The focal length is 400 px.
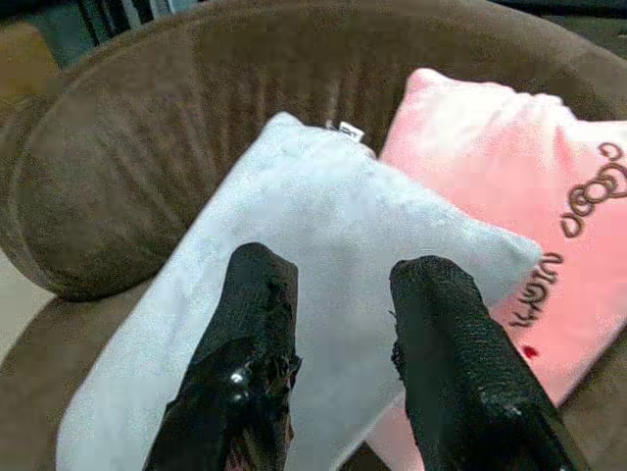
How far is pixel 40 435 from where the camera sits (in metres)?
0.461

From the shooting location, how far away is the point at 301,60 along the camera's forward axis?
20.81 inches

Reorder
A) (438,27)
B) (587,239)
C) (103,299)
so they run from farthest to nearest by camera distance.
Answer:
(103,299) → (438,27) → (587,239)

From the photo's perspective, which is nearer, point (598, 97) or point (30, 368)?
point (598, 97)

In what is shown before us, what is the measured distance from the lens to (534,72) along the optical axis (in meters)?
0.423

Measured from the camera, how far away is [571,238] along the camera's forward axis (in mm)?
258

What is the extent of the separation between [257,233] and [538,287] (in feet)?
0.637

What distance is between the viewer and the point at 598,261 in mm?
251

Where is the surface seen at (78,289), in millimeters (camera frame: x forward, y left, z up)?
(598, 356, -84)

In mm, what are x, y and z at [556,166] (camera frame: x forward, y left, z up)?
(267, -160, 45)

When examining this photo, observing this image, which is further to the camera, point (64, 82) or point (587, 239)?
point (64, 82)

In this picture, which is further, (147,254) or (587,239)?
(147,254)

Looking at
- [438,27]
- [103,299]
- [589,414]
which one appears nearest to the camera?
[589,414]

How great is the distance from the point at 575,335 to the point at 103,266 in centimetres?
59.2

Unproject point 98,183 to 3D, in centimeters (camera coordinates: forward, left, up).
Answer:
(55.5, 30.3, 6.9)

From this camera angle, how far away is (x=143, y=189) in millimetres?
585

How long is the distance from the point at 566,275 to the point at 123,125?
548 mm

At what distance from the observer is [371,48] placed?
0.498 meters

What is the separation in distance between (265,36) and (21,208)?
39.6 centimetres

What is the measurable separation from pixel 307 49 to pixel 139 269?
41.6 centimetres

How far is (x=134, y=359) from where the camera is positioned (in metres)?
0.333

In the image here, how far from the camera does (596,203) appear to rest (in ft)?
0.823

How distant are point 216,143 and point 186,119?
5.3 centimetres
